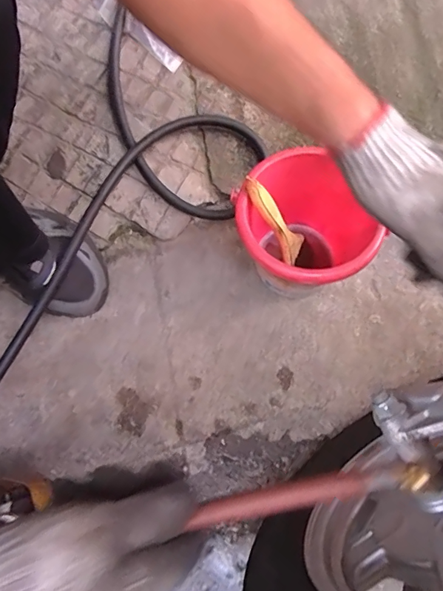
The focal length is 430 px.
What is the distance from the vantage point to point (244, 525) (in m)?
0.46

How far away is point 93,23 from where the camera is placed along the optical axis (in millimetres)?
592

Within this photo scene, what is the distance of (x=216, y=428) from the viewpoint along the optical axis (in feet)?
1.61

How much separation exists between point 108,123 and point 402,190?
0.43 m

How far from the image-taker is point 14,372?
520 millimetres

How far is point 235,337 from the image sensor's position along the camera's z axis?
20.83 inches

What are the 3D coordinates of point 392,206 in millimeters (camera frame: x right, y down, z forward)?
(114, -59, 286)

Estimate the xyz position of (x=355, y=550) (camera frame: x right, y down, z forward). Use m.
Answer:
(0.099, 0.187, 0.316)

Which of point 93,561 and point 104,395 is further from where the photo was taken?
point 104,395

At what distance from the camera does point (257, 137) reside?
579 mm

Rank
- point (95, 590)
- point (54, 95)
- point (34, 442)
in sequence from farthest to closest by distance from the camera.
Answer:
point (54, 95), point (34, 442), point (95, 590)

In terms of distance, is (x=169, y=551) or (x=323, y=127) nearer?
(x=169, y=551)

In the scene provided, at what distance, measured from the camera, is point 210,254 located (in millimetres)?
567

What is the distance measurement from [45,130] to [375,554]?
0.59 metres

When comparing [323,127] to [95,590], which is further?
[323,127]

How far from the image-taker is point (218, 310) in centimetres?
54.1

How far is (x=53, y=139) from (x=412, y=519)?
574 millimetres

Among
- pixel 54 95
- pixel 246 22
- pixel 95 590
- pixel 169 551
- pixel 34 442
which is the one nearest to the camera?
pixel 95 590

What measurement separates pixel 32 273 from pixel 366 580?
16.96 inches

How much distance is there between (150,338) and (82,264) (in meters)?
0.12

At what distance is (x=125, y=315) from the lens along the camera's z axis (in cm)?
54.5

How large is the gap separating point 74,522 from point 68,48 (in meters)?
0.60

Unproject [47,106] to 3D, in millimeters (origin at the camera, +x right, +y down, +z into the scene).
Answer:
(-231, -251, 571)
